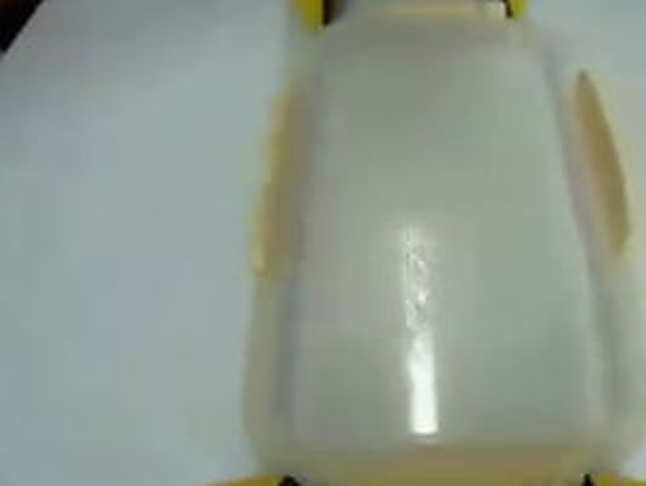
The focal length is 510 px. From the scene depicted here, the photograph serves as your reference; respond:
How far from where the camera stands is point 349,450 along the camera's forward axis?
0.420 ft

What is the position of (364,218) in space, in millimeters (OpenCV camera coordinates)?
(13, -8, 164)

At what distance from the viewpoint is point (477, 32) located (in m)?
0.20

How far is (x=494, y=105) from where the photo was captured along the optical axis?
18.0 centimetres

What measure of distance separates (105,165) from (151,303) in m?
0.07

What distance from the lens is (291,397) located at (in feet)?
0.46

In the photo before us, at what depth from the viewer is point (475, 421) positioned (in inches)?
4.92

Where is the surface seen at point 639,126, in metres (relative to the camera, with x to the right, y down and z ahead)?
(0.118, -0.045, 0.164)

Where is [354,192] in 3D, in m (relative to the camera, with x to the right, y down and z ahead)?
(0.010, -0.017, 0.170)

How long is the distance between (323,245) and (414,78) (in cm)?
8.1

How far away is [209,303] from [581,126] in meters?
0.14

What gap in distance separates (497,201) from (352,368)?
2.80 inches

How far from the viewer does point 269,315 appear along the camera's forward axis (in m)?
0.15

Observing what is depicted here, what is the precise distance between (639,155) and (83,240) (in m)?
0.21

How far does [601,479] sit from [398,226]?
0.10 m

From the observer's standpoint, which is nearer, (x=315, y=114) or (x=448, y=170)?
(x=448, y=170)

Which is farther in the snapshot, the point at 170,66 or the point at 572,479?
the point at 170,66

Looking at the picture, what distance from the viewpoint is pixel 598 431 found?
116 mm

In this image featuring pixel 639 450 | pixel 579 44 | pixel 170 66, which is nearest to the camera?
pixel 639 450

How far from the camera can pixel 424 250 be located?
15.4 centimetres

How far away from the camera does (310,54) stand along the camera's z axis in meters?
0.21

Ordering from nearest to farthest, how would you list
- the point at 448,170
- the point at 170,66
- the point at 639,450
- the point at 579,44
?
the point at 639,450, the point at 448,170, the point at 579,44, the point at 170,66

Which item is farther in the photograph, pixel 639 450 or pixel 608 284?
pixel 608 284
